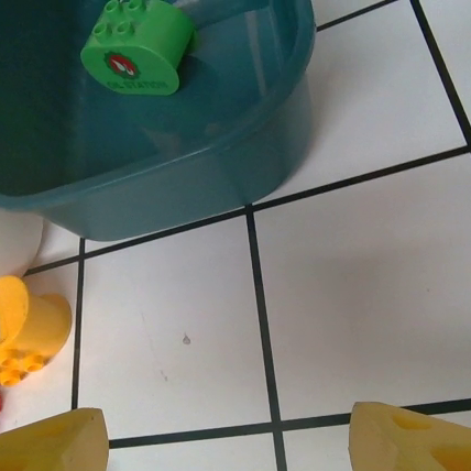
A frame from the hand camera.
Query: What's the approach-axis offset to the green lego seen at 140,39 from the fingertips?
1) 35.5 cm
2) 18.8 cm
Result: 2
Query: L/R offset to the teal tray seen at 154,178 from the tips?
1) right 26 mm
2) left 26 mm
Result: 2
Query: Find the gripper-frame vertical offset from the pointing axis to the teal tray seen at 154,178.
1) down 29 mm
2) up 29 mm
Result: 2
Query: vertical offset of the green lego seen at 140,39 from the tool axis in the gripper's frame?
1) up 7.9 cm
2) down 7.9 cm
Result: 1
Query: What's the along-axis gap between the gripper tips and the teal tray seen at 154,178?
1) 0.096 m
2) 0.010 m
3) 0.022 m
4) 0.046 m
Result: 1
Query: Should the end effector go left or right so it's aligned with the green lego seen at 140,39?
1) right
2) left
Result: 2
